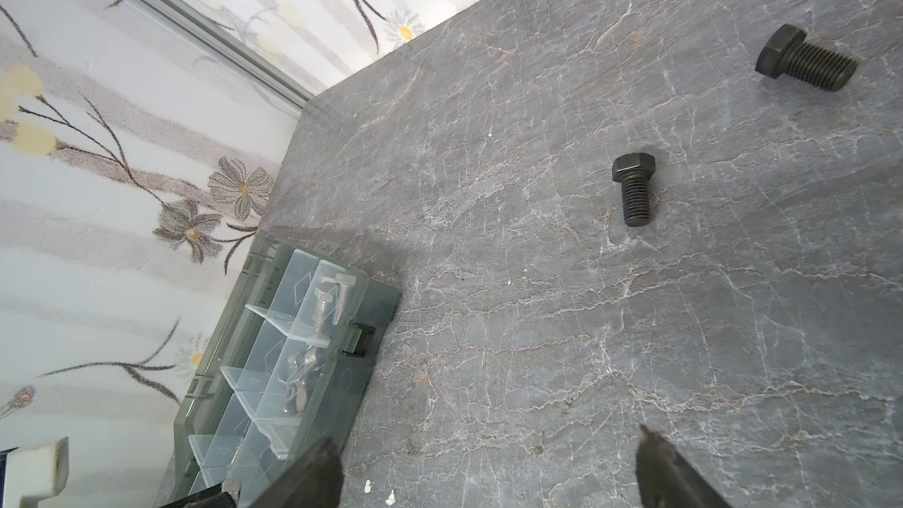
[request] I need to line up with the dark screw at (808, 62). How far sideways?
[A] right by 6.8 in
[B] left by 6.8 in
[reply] A
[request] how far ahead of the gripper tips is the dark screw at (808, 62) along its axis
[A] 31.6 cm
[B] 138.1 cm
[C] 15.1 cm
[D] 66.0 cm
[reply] C
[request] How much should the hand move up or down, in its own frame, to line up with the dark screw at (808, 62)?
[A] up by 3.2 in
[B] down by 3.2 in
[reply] A
